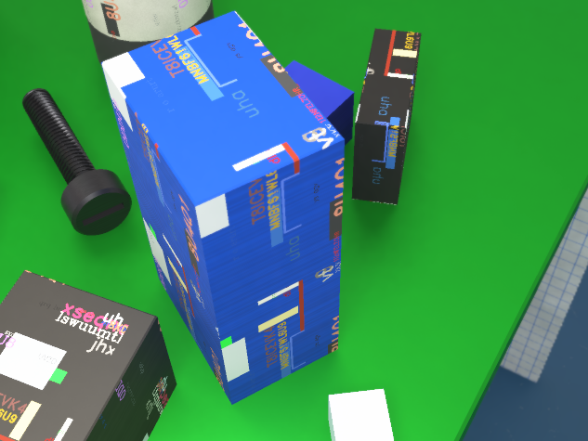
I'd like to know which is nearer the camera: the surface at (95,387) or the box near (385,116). Closer: the surface at (95,387)
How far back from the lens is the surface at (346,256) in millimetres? The depth is 504 millimetres.
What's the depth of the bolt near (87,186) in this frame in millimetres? Somewhere near 493 millimetres.
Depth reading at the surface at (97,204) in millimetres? The camera is 495 millimetres from the surface at (97,204).
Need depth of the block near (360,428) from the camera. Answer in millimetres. 410 millimetres.
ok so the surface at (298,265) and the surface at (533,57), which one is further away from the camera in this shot the surface at (533,57)
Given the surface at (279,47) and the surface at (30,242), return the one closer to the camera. Should be the surface at (30,242).
